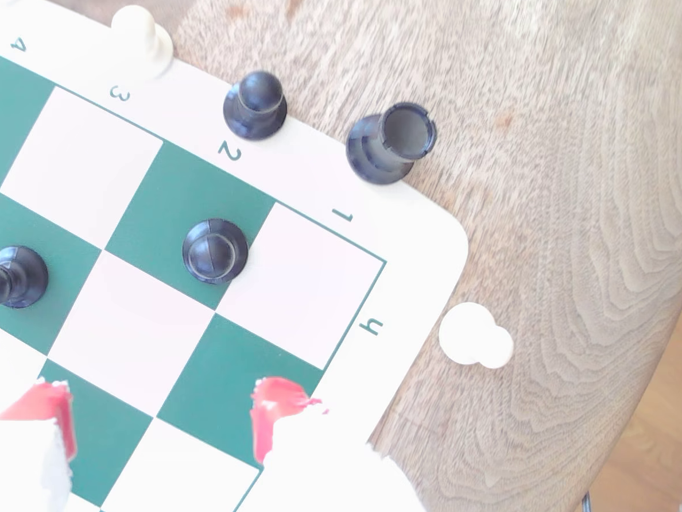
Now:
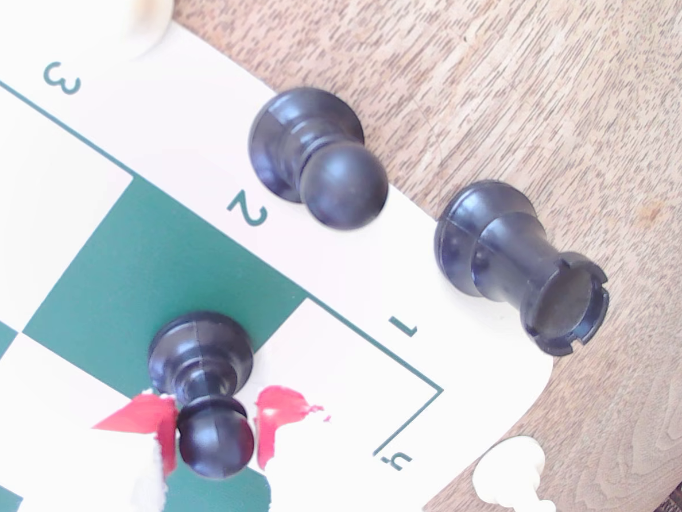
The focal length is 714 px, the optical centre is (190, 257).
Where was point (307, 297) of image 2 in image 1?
[276, 202]
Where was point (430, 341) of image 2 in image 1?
[365, 222]
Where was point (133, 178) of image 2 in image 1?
[163, 142]
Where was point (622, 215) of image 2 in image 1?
[480, 125]
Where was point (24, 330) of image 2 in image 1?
[106, 248]
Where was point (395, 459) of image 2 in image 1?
[370, 325]
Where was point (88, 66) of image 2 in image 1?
[133, 85]
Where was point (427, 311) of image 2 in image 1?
[358, 202]
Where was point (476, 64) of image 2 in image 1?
[345, 53]
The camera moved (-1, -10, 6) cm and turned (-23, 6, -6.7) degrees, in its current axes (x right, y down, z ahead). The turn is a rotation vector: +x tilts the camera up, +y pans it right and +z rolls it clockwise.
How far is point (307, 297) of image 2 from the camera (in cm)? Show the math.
Match in image 1: (276, 202)
Lens distortion: small
With the camera's turn undone = (276, 202) rotated by (23, -6, 6.7) degrees = (230, -103)
Parallax in y = -103 - 297 = -400 px
Pixels from centre = -103 - 257 = -360 px
Depth = (focal length * move down - pixels from centre * move ahead) / parallax = (714 * (-10) - (-360) * 6) / (-400) = (-7140 - (-2160)) / (-400) = -4980 / (-400) = 12.4 cm
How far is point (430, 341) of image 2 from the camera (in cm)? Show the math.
Match in image 1: (365, 222)
Lens distortion: too large to triangulate
Estimated depth: about 12.9 cm
